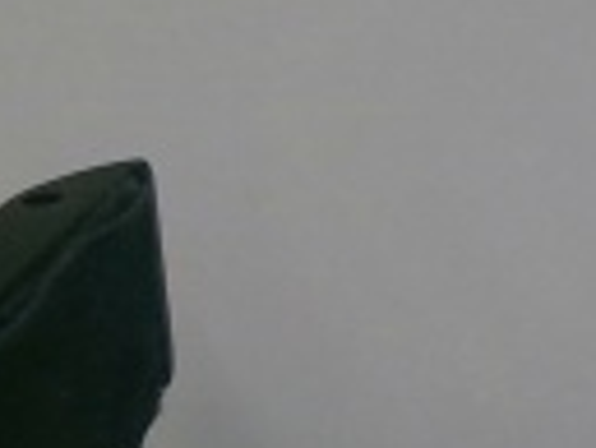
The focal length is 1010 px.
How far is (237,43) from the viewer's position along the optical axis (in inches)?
8.39

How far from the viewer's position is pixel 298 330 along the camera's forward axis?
0.556 feet

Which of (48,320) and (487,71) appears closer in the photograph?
(48,320)

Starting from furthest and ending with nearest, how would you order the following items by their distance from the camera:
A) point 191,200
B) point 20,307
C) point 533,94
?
point 533,94
point 191,200
point 20,307

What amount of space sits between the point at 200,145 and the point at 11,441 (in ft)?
0.41

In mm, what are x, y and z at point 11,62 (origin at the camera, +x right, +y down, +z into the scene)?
(-52, -31, 201)

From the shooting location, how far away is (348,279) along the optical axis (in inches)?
6.97

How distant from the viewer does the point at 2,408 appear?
72 millimetres

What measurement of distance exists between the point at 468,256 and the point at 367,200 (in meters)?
0.02

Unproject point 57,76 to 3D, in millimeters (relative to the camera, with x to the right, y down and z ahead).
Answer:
(-43, -28, 200)

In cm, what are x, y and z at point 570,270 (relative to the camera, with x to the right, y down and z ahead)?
(5.1, 0.9, 18.4)

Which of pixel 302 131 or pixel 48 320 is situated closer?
pixel 48 320

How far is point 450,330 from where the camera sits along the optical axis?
17.3cm

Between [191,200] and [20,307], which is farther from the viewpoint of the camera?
[191,200]

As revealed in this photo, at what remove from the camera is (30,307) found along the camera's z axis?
7.5cm

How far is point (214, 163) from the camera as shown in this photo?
0.626 ft

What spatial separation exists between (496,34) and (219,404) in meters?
0.11

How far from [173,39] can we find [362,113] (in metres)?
0.04

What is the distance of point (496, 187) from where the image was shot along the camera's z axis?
0.20 meters

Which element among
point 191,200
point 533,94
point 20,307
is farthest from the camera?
point 533,94

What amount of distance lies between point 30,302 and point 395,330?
0.10 metres

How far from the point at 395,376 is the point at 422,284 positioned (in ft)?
0.07

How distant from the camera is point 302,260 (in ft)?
0.59
